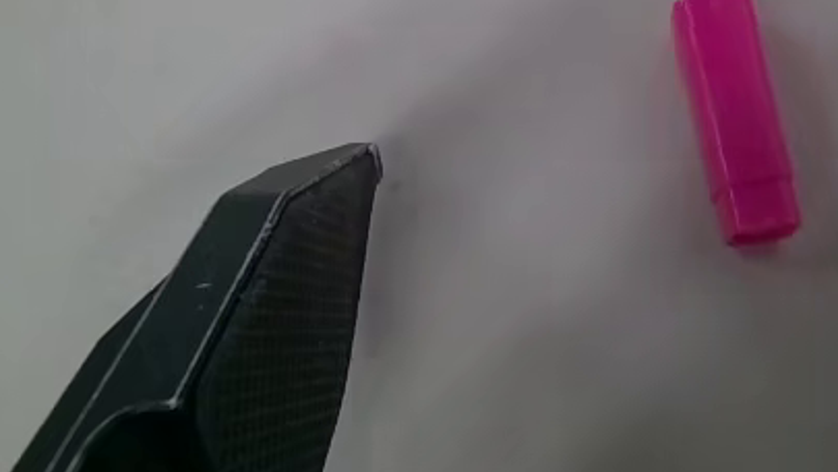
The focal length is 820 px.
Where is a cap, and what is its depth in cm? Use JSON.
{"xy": [733, 112], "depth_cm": 9.9}
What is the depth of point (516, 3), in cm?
11.8
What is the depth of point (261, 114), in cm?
11.3
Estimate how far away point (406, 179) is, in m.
0.109
